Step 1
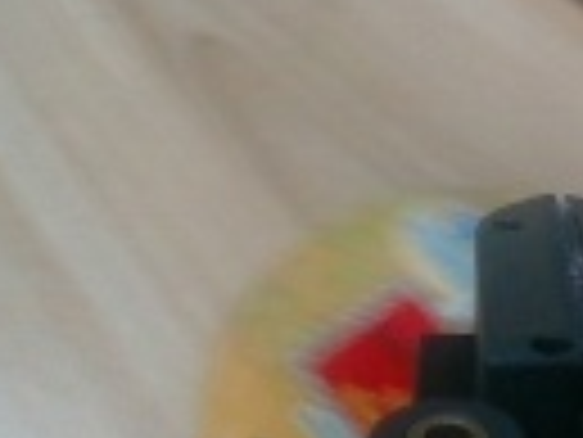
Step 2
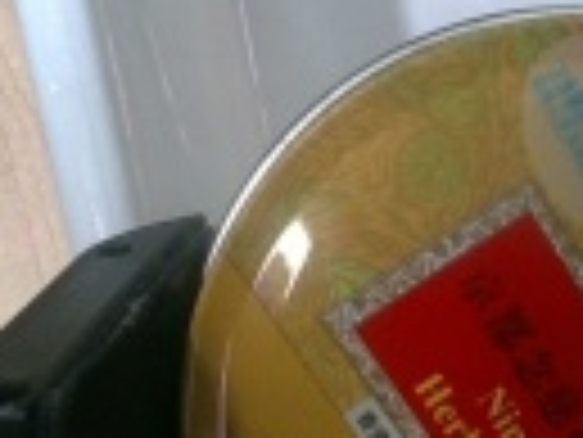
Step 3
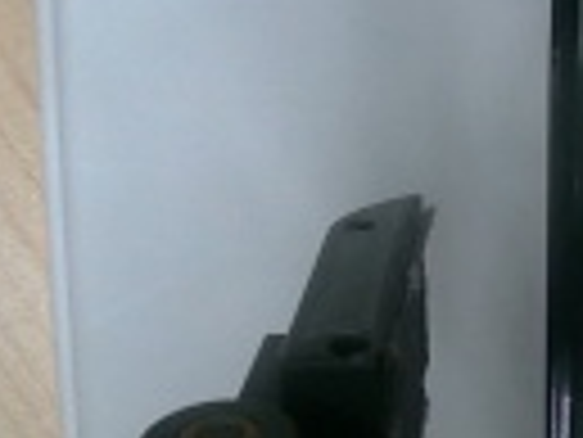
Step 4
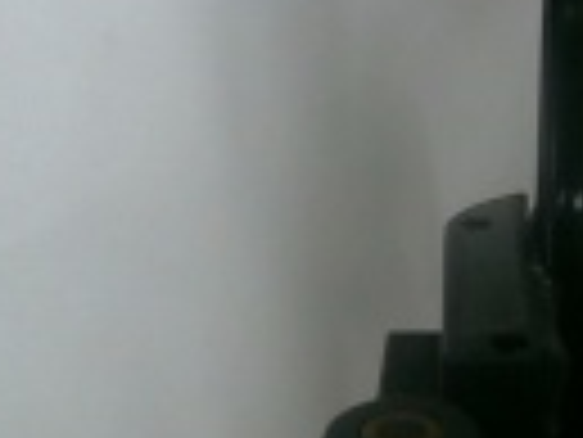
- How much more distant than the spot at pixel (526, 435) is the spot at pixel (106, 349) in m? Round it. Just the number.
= 0.12
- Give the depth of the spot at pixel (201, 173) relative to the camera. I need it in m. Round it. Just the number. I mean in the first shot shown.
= 0.19
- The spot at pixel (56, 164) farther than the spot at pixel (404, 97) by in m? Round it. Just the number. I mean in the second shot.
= 0.03
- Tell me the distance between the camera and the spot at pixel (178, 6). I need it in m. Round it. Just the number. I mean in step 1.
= 0.21
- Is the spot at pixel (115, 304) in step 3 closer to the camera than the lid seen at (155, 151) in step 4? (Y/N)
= Y.
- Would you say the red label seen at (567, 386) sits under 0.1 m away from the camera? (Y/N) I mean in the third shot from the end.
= Y.
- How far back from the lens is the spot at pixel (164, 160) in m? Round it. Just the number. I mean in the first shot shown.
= 0.19
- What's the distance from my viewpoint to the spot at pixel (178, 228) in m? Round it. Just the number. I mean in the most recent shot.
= 0.20
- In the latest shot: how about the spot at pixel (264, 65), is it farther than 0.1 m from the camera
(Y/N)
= Y.
